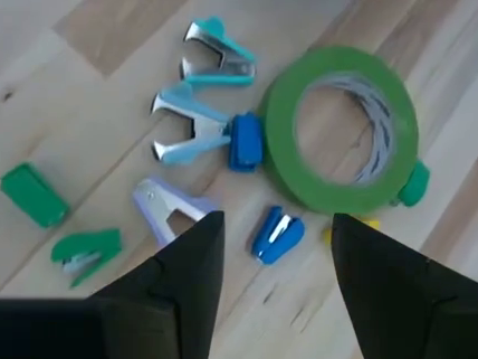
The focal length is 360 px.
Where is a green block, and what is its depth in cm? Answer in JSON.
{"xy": [34, 195], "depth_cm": 20.3}
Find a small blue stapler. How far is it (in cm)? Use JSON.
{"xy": [277, 234], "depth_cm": 24.7}
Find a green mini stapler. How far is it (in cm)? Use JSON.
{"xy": [87, 253], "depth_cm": 21.5}
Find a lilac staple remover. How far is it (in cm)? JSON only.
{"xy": [172, 205], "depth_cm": 23.1}
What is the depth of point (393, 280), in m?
0.070
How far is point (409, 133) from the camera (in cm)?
26.9
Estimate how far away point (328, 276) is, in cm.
27.1
